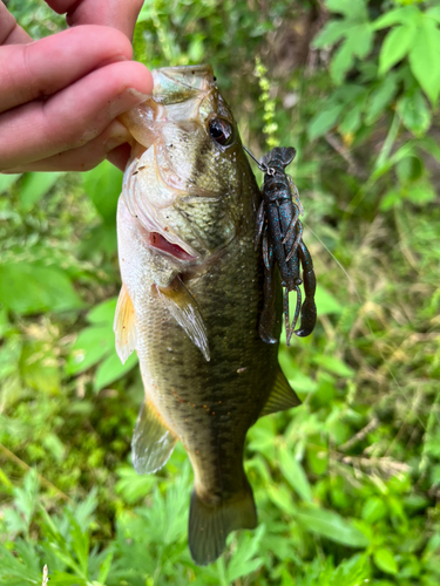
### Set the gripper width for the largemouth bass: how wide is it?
6.9cm.

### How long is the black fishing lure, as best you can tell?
7.8cm.

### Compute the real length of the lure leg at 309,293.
3.9cm.

